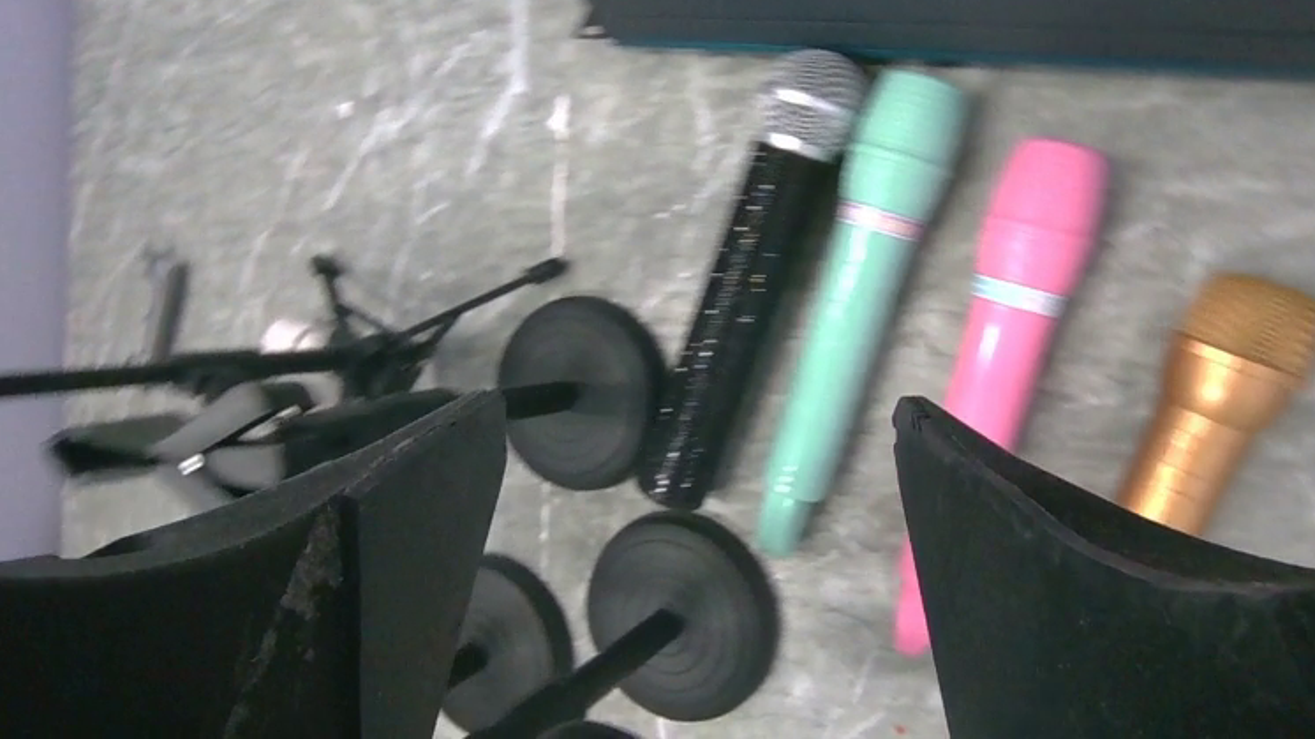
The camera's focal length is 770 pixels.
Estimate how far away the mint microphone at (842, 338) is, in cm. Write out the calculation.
Physical span ~ 23.2 cm
Opposite edges: (771, 552), (929, 77)
Span in the image = sqrt((929 - 771)**2 + (552 - 77)**2) = 501 px
Depth = focal length * physical span / span in the image = 770 * 23.2 / 501 = 35.7 cm
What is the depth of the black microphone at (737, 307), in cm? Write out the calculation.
Physical span ~ 23.1 cm
Opposite edges: (669, 507), (827, 51)
Span in the image = sqrt((827 - 669)**2 + (507 - 51)**2) = 483 px
Depth = focal length * physical span / span in the image = 770 * 23.1 / 483 = 36.8 cm
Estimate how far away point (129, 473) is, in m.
0.235
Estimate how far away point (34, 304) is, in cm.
65.7
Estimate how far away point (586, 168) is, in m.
0.441
